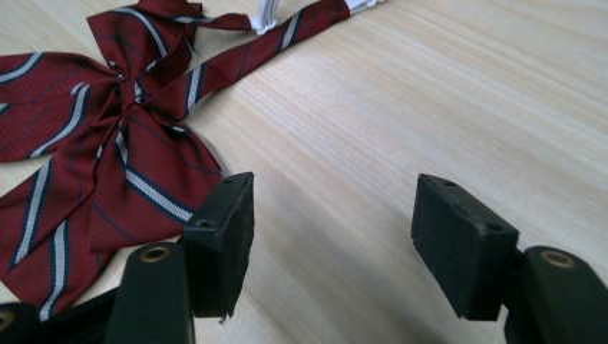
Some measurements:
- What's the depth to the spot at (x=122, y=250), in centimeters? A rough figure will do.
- Roughly 13 centimeters
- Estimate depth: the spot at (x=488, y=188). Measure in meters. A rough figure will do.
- Roughly 0.12 meters
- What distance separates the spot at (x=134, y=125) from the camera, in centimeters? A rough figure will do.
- Roughly 13 centimeters
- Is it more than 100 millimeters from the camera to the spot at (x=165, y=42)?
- Yes
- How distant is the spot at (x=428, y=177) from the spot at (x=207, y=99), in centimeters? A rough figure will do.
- Roughly 11 centimeters
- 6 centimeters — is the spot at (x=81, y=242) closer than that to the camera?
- No
